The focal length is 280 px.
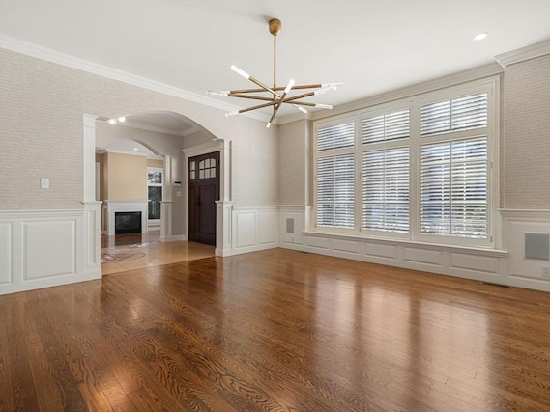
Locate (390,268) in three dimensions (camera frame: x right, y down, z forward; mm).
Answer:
(1930, 1056, 4716)

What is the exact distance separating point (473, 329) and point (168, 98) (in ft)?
17.0

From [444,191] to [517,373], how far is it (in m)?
3.07

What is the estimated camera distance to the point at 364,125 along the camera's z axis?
5388 millimetres

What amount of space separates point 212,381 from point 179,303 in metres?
1.49

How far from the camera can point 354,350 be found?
2.11 metres

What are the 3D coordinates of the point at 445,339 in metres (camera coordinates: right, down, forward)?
(1.39, 1.09, 2.30)

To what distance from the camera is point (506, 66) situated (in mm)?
3761

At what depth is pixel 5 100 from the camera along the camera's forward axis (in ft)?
11.1

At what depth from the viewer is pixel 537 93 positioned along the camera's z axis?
3.55 meters

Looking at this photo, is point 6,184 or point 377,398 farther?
point 6,184

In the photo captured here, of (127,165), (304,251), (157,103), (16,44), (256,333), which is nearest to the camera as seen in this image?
(256,333)

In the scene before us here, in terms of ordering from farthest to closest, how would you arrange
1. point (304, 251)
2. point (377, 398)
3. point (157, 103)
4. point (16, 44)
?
point (304, 251) → point (157, 103) → point (16, 44) → point (377, 398)

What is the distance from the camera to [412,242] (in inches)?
183

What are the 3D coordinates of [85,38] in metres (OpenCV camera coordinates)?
(-2.26, -2.01, 3.36)

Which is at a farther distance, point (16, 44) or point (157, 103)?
point (157, 103)

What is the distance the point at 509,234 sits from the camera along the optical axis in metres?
3.78

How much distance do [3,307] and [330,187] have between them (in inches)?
205

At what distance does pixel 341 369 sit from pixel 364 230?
3.75 m

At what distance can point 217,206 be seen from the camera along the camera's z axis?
19.3ft

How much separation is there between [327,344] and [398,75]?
408cm

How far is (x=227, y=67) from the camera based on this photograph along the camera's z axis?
409 cm
